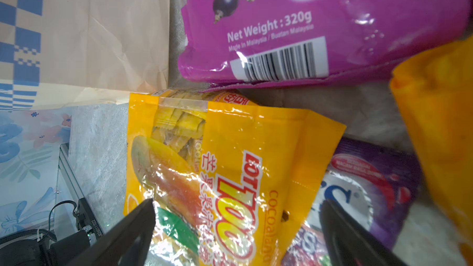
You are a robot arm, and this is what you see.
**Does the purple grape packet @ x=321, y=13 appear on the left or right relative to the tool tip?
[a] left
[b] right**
[b]

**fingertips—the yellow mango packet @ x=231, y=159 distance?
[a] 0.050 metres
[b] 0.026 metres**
[b]

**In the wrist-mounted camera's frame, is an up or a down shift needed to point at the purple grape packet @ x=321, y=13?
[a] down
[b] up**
[b]

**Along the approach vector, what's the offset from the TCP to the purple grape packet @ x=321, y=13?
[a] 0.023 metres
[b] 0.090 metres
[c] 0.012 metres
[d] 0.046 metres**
[a]

